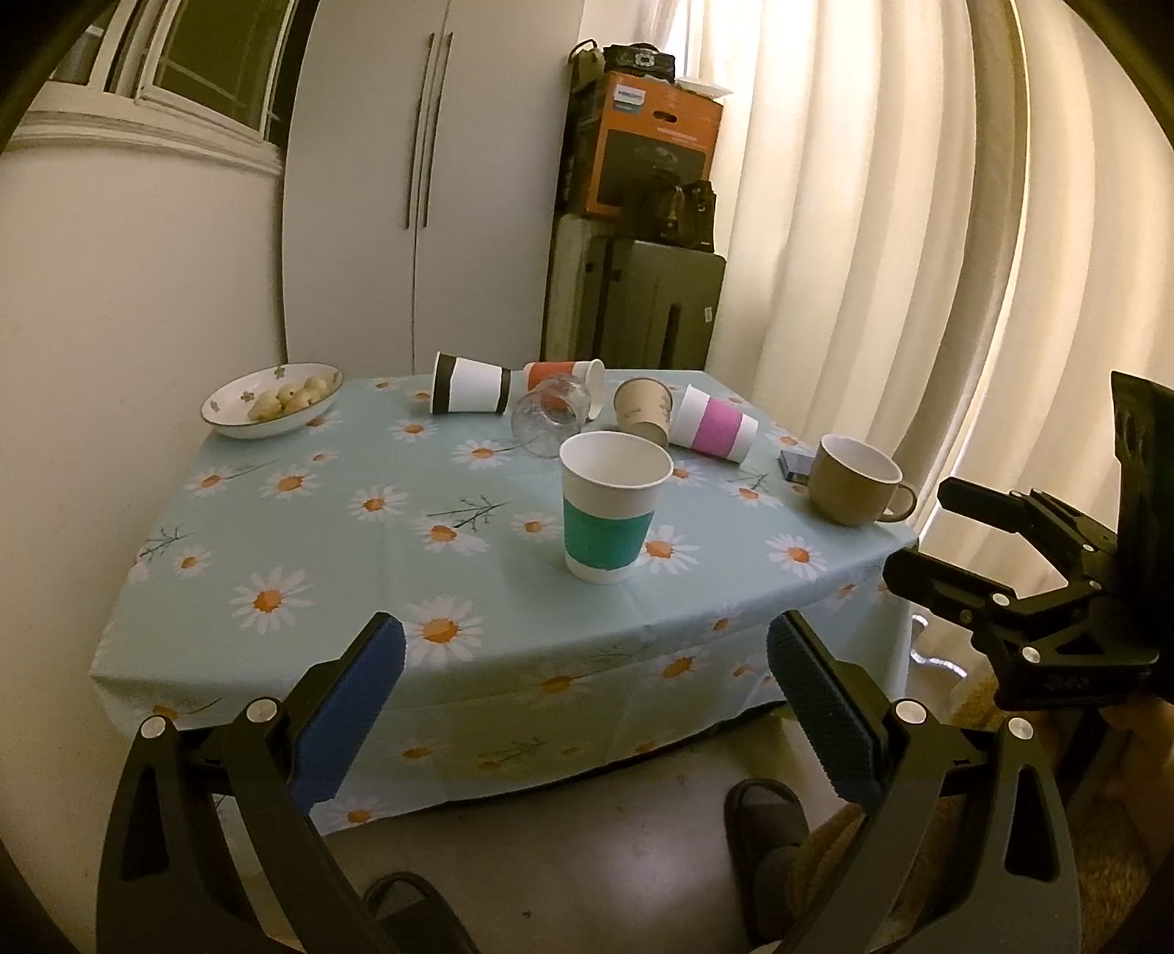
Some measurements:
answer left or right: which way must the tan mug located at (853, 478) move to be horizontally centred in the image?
left

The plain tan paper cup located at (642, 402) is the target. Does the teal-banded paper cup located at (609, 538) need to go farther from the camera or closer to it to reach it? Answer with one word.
farther

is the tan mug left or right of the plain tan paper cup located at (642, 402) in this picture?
right

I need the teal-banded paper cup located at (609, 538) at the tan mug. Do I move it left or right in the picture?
right

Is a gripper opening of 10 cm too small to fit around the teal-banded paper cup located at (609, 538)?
no

